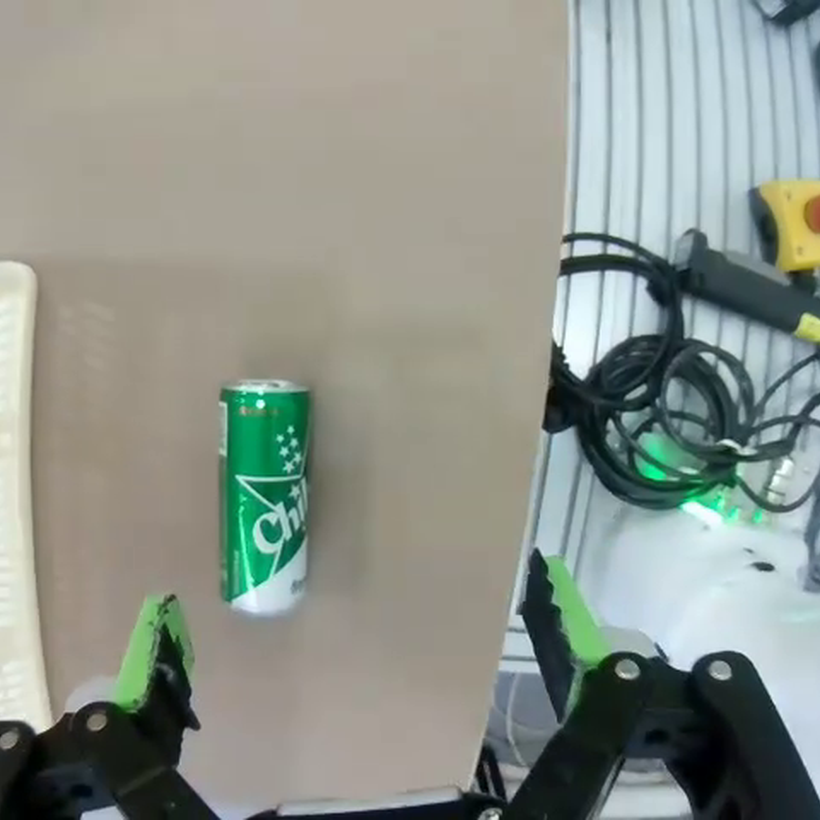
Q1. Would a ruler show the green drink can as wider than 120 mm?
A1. no

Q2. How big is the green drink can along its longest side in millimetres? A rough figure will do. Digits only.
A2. 134

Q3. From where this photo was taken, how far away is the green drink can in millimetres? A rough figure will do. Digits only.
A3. 329

